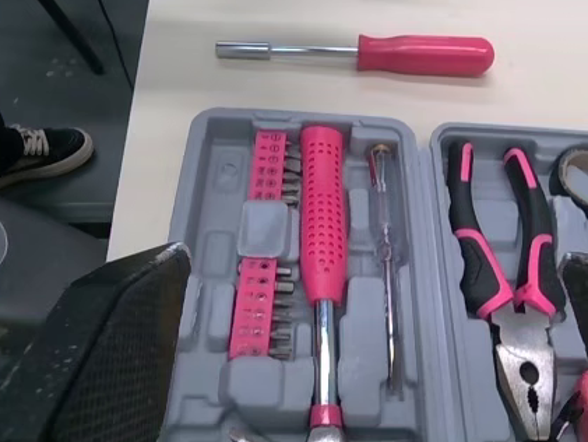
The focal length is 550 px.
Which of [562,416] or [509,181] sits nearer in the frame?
[562,416]

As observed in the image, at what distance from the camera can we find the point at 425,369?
21.8 centimetres

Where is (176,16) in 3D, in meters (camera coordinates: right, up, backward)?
(-0.077, 0.136, -0.371)

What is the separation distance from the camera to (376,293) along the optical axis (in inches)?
9.47

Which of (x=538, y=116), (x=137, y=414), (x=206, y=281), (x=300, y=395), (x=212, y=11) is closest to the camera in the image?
(x=137, y=414)

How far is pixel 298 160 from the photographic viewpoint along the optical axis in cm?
28.6

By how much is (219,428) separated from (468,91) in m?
0.245

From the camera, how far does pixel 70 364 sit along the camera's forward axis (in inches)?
2.42

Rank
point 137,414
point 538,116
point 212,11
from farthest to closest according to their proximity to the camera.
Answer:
point 212,11 → point 538,116 → point 137,414

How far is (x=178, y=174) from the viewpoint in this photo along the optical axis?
29.7 cm

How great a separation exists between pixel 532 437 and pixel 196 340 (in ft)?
0.460

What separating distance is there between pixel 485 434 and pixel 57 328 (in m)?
0.187

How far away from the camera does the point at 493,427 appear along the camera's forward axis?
0.683 ft

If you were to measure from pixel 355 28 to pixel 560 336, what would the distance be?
23.9cm

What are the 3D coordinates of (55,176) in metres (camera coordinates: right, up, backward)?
(-0.483, 0.089, -1.155)

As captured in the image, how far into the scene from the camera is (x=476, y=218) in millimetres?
272

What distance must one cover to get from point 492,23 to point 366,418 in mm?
295

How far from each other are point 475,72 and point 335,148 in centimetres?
12.1

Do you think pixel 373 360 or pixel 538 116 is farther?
pixel 538 116

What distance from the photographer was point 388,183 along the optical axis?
0.278 metres

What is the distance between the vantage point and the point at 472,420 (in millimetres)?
207

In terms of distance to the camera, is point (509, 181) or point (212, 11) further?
point (212, 11)

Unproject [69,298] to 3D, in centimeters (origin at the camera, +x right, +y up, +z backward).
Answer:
(-2.9, -1.0, -7.2)
